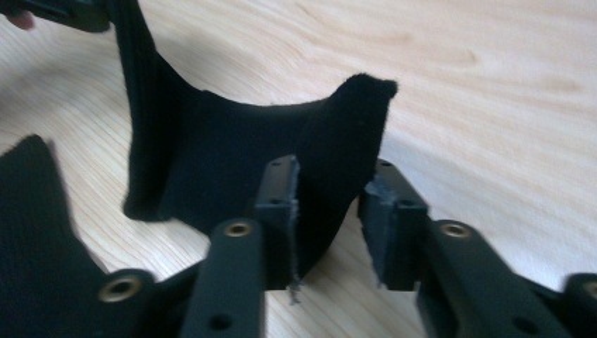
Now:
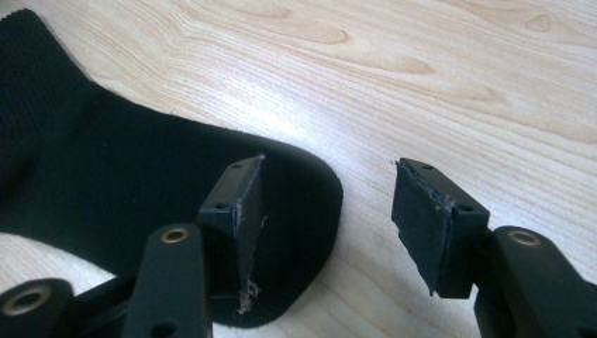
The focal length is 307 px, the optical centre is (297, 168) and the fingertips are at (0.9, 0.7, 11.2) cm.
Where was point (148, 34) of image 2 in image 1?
[273, 59]
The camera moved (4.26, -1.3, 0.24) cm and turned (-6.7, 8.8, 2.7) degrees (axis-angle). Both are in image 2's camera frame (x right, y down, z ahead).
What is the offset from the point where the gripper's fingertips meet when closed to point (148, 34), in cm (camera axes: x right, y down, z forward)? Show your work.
Same point in image 1: (273, 59)
Lens distortion: small
With the camera's turn undone = (273, 59) rotated by (6.7, -8.8, -2.7) degrees = (216, 16)
Parallax in x = 216 − 148 = 68 px
Pixels from centre = 216 − 297 = -81 px
Depth = (focal length × move right − pixels from centre × move ahead) / parallax = (307 × 4.26 − (-81) × 0.24) / 68 = (1307.82 − (-19.44)) / 68 = 1327.26 / 68 = 19.5 cm
Right of the camera = (x − centre x) × depth / focal length = (148 − 297) × 19.5 / 307 = -9.5 cm
Down from the camera = (y − centre y) × depth / focal length = (34 − 168) × 19.5 / 307 = -8.5 cm
From the fingertips = (right, down, depth) − fingertips = (-9.5, -8.5, 19.5) − (0.9, 0.7, 11.2) = (-10.4, -9.2, 8.3) cm
Would closing now pinch that exact spot? no
